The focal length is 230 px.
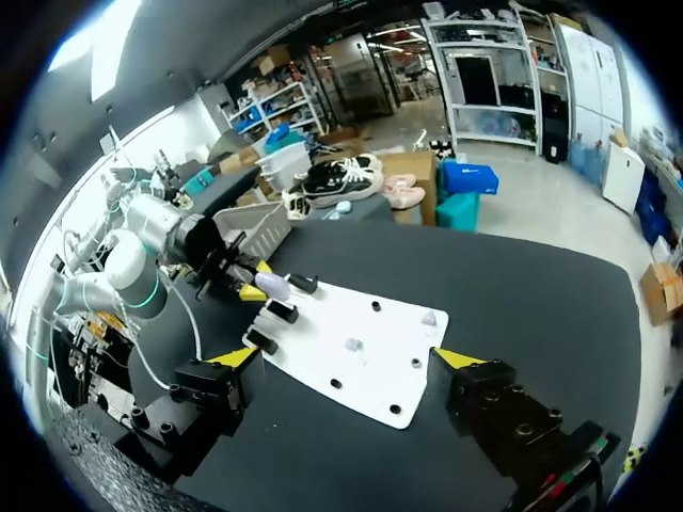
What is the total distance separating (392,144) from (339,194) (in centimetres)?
272.1

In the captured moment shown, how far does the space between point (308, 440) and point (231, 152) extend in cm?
426.5

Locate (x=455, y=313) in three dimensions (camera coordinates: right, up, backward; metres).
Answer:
(0.147, -0.061, -0.275)

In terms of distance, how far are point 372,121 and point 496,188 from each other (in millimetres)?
4344

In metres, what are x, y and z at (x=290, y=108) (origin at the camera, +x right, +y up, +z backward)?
(-0.919, 2.647, -2.968)

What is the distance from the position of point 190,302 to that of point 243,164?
6.548ft

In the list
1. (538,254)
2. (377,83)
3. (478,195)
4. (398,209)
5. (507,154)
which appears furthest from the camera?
(377,83)

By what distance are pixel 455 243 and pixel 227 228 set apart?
70.6 cm

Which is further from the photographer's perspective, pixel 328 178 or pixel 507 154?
pixel 507 154

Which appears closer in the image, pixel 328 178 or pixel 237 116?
pixel 328 178

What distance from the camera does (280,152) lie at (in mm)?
1653

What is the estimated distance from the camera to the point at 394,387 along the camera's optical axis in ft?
0.761

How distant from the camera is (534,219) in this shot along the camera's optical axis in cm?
122.6

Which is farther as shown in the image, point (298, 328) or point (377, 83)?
point (377, 83)

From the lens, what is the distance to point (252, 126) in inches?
142.63

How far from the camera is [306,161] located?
5.920 ft

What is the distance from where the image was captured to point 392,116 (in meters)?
4.173

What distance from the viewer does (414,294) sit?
31.8cm

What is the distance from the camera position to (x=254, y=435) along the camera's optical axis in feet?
0.774

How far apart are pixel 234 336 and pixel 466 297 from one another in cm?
40.2

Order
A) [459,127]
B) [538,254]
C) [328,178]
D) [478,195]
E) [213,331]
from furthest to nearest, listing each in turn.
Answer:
[459,127], [478,195], [328,178], [213,331], [538,254]

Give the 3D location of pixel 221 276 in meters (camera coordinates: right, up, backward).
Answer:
(-0.192, -0.014, -0.309)

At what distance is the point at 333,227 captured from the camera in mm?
503
